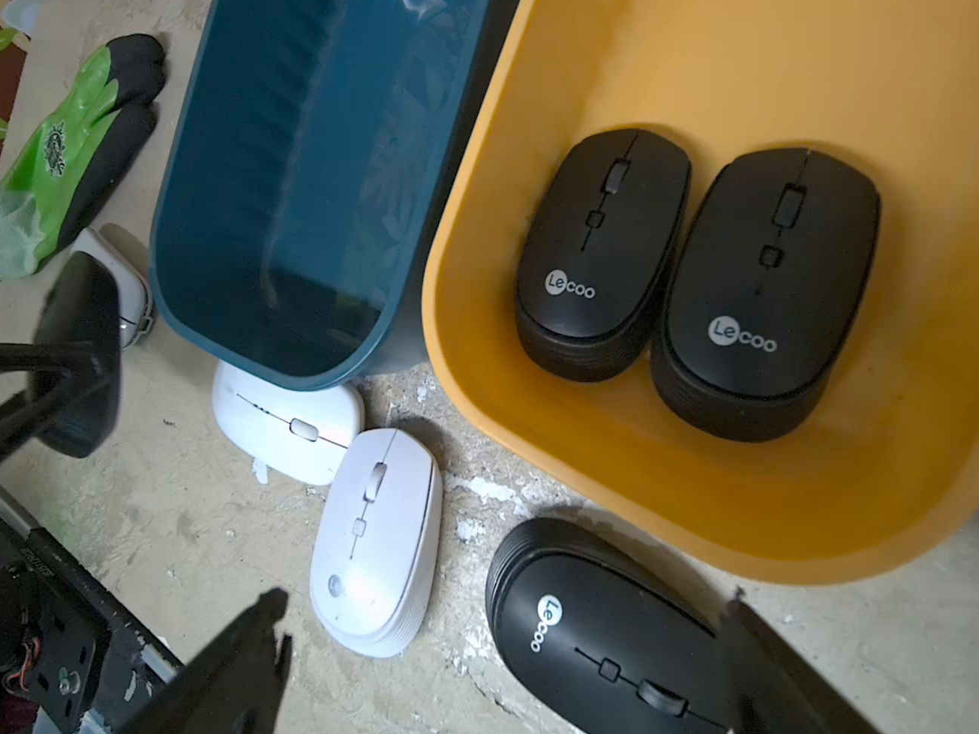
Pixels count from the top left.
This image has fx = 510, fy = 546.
Poking the matte black oval mouse at column 602, row 641 so it drifts toward the matte white mouse at column 371, row 573: right or left side, as the camera sees it?

Right.

Which way does the yellow bin at column 962, row 40 travel if it's shoved inward, toward the photo's middle, right or left?

Left.

A horizontal scan of the image sees the matte black oval mouse at column 602, row 641 before the matte white mouse at column 371, row 573. At which edge, right or left, does the scan finish?

Left.

